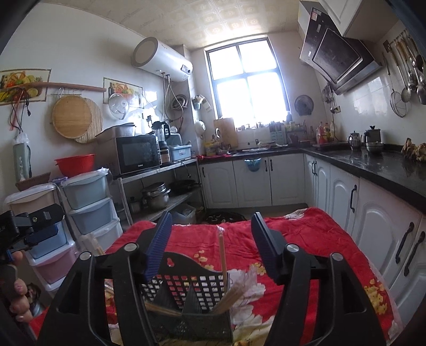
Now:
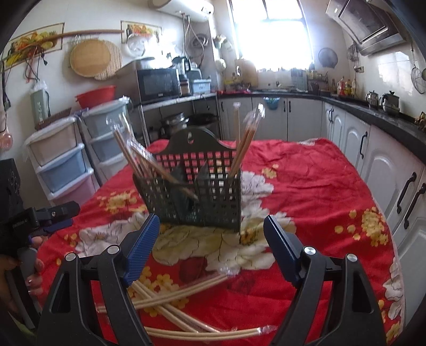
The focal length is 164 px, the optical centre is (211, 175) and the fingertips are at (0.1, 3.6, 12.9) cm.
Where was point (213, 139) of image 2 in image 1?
[194, 264]
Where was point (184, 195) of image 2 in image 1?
[170, 317]
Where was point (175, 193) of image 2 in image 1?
[161, 318]
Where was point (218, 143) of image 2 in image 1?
[201, 266]
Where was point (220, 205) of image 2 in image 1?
[210, 325]
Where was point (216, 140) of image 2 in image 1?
[198, 266]
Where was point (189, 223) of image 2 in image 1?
[180, 337]
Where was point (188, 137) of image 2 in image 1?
[168, 261]
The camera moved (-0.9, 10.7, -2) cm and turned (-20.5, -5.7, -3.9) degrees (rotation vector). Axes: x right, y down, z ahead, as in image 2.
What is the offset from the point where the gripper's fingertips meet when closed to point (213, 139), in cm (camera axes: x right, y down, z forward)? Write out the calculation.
In image 1: (194, 264)
Lens distortion: too large to triangulate
Estimated depth: about 26.8 cm
Right of the camera = (x - centre x) * depth / focal length = (213 - 211) * 26.8 / 164 = 0.3 cm
Down from the camera = (y - centre y) * depth / focal length = (139 - 175) * 26.8 / 164 = -5.9 cm
From the fingertips = (right, down, depth) - fingertips = (0.3, -5.9, 26.8) - (0.1, 3.6, 12.9) = (0.2, -9.5, 13.9) cm
Is that point where the fingertips would close? no
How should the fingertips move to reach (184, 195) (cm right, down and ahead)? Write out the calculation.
In image 1: (170, 317)
Lens distortion: too large to triangulate
Estimated depth: about 25.8 cm
Right of the camera = (x - centre x) * depth / focal length = (184 - 211) * 25.8 / 164 = -4.2 cm
Down from the camera = (y - centre y) * depth / focal length = (195 - 175) * 25.8 / 164 = 3.1 cm
From the fingertips = (right, down, depth) - fingertips = (-4.2, 3.1, 25.8) - (0.1, 3.6, 12.9) = (-4.3, -0.5, 12.9) cm
Is that point where the fingertips would close? no
